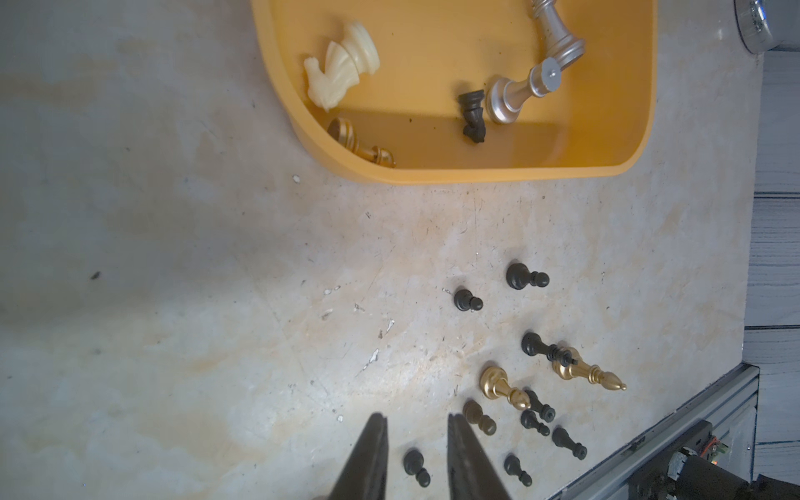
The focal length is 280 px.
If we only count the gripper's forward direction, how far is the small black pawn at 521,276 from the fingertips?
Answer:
13.3 cm.
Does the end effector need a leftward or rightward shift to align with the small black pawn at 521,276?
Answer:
Right.
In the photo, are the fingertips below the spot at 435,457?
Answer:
No.
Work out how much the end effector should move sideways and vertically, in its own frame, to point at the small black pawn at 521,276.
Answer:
Right: 9.1 cm, down: 2.4 cm.
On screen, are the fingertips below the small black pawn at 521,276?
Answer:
Yes.
